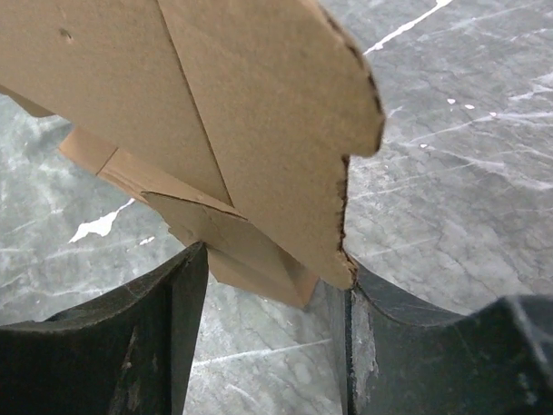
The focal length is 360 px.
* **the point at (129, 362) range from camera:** 8.8 cm.
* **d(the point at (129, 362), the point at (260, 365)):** 10.3 cm.
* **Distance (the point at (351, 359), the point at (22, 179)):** 30.0 cm.
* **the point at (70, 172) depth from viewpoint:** 27.8 cm.
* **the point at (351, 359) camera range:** 12.1 cm.
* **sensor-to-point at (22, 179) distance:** 29.2 cm.
